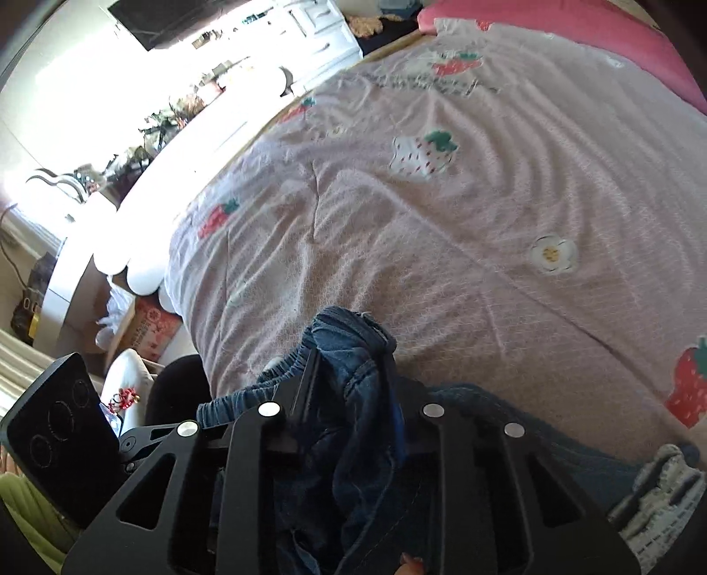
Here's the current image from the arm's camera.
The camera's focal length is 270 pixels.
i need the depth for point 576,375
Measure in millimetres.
The depth is 103 mm.
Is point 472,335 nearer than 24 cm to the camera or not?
Yes.
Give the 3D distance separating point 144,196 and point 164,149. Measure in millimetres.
224 mm or so.
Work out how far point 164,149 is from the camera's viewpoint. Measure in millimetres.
Estimated at 859 mm.
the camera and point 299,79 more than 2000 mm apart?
No.
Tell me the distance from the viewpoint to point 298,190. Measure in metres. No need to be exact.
Close to 0.28 m.
